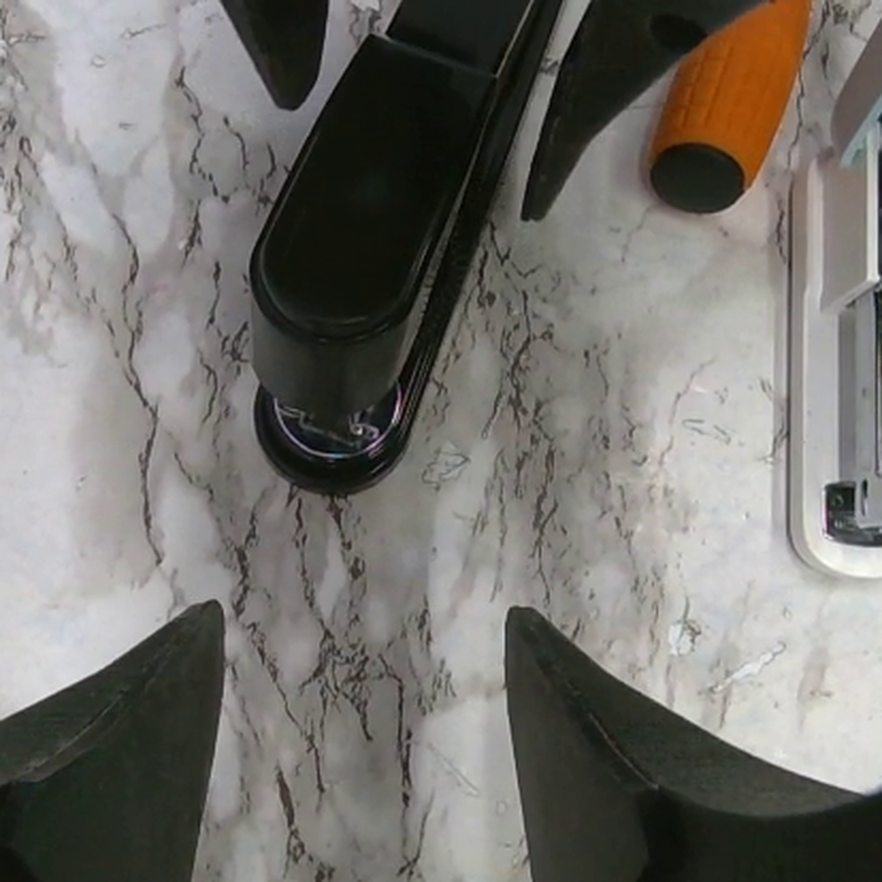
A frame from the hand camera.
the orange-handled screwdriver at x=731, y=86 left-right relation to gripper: Right
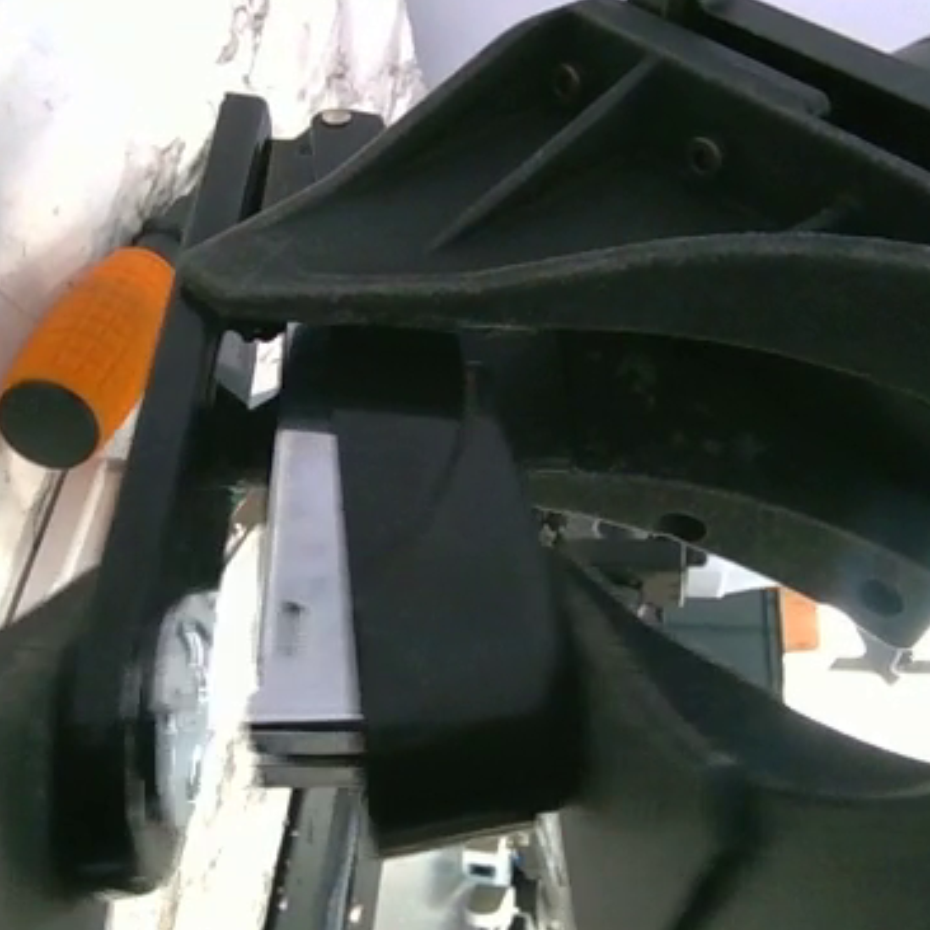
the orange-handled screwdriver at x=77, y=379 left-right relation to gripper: Left
